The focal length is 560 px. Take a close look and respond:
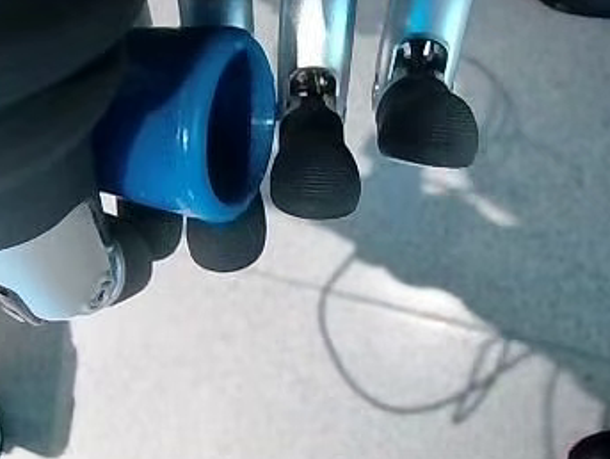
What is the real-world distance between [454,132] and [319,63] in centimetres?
3.6

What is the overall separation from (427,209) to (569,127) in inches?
4.23

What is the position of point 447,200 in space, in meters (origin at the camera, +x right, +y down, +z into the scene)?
(0.102, -0.021, 0.420)

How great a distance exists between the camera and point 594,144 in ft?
1.33

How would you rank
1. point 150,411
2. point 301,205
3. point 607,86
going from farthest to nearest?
point 150,411
point 607,86
point 301,205

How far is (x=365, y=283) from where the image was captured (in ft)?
1.41

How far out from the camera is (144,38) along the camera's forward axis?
0.09 meters

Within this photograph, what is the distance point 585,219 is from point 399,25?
1.068 feet

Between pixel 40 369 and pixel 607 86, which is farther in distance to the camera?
pixel 40 369

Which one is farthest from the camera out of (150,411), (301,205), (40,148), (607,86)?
(150,411)

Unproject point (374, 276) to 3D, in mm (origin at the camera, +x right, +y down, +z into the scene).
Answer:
(51, 36, 430)

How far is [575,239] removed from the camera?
0.41m

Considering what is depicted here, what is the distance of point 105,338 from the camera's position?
464mm

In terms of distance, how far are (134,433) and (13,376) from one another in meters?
0.13

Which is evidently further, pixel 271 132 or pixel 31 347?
pixel 31 347

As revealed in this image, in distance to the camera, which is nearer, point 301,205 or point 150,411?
point 301,205

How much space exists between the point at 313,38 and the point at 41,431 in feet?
1.57

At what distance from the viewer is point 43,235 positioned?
0.08 meters

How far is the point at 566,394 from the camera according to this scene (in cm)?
41.7

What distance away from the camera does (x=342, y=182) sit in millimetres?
120

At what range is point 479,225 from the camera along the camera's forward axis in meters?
0.42

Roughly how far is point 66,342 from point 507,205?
1.218ft

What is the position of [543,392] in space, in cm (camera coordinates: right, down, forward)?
(16.6, 11.5, 41.9)
